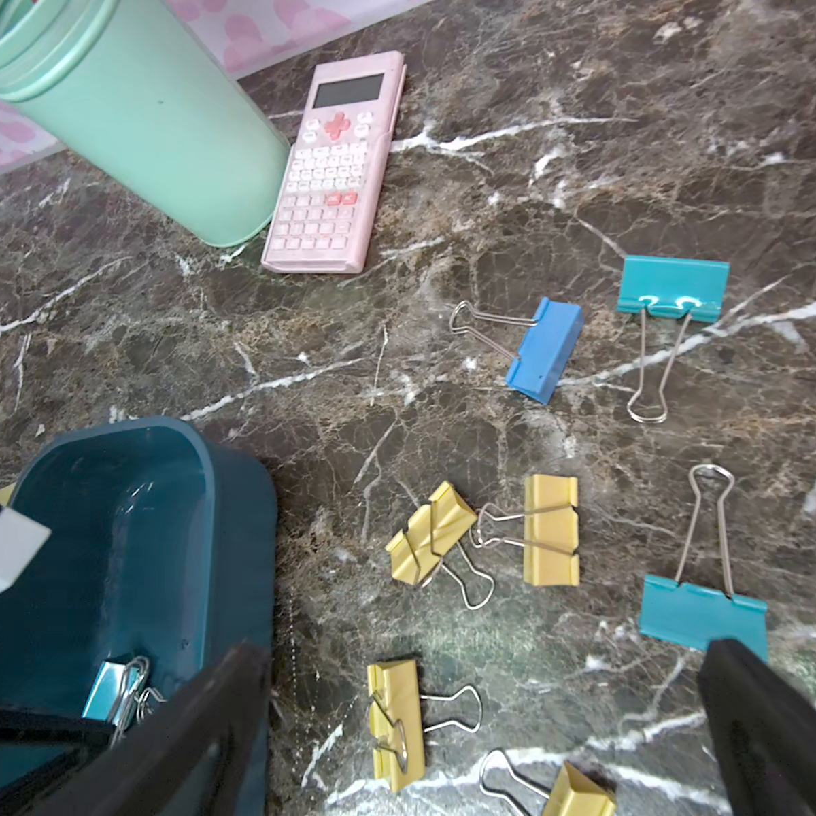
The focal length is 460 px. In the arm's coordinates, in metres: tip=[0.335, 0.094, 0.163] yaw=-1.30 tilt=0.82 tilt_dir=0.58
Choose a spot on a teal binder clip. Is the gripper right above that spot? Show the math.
Teal binder clip: at (692, 616)
Where the gripper would land: (570, 609)
Gap right in the image ~ 0.056 m
Gap up in the image ~ 0.000 m
Image right, in the arm's axes = (cos(yaw), sin(yaw)) = (cos(-1.30), sin(-1.30)) = (0.267, -0.964)
Image up, in the arm's axes = (-sin(yaw), cos(yaw)) = (0.964, 0.267)
Move = gap right * image right + gap up * image up = 0.056 * (0.267, -0.964) + 0.000 * (0.964, 0.267) = (0.015, -0.054) m
Goal = tip + move = (0.335, 0.094) + (0.015, -0.054) = (0.350, 0.040) m
Length of the move = sqrt(0.015**2 + (-0.054)**2) = 0.056 m
Lined up (within 0.02 m)? 0.056 >= 0.02, so no
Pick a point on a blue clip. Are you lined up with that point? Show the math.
Blue clip: at (542, 355)
Where the gripper would land: (570, 609)
Gap right in the image ~ -0.005 m
Gap up in the image ~ 0.122 m
Image right, in the arm's axes = (cos(yaw), sin(yaw)) = (cos(-1.30), sin(-1.30)) = (0.267, -0.964)
Image up, in the arm's axes = (-sin(yaw), cos(yaw)) = (0.964, 0.267)
Move = gap right * image right + gap up * image up = -0.005 * (0.267, -0.964) + 0.122 * (0.964, 0.267) = (0.116, 0.037) m
Goal = tip + move = (0.335, 0.094) + (0.116, 0.037) = (0.451, 0.131) m
Length of the move = sqrt(0.116**2 + 0.037**2) = 0.122 m
Lined up (within 0.02 m)? 0.122 >= 0.02, so no
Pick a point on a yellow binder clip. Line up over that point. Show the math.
Yellow binder clip: at (397, 729)
Where the gripper would land: (570, 609)
Gap right in the image ~ -0.085 m
Gap up in the image ~ -0.053 m
Image right, in the arm's axes = (cos(yaw), sin(yaw)) = (cos(-1.30), sin(-1.30)) = (0.267, -0.964)
Image up, in the arm's axes = (-sin(yaw), cos(yaw)) = (0.964, 0.267)
Move = gap right * image right + gap up * image up = -0.085 * (0.267, -0.964) + (-0.053) * (0.964, 0.267) = (-0.074, 0.068) m
Goal = tip + move = (0.335, 0.094) + (-0.074, 0.068) = (0.261, 0.162) m
Length of the move = sqrt((-0.074)**2 + 0.068**2) = 0.100 m
Lined up before moving (within 0.02 m)? 0.100 >= 0.02, so no
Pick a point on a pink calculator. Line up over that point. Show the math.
Pink calculator: at (320, 230)
Where the gripper would land: (570, 609)
Gap right in the image ~ -0.155 m
Gap up in the image ~ 0.226 m
Image right, in the arm's axes = (cos(yaw), sin(yaw)) = (cos(-1.30), sin(-1.30)) = (0.267, -0.964)
Image up, in the arm's axes = (-sin(yaw), cos(yaw)) = (0.964, 0.267)
Move = gap right * image right + gap up * image up = -0.155 * (0.267, -0.964) + 0.226 * (0.964, 0.267) = (0.176, 0.210) m
Goal = tip + move = (0.335, 0.094) + (0.176, 0.210) = (0.511, 0.304) m
Length of the move = sqrt(0.176**2 + 0.210**2) = 0.274 m
Lined up before moving (within 0.02 m)? 0.274 >= 0.02, so no
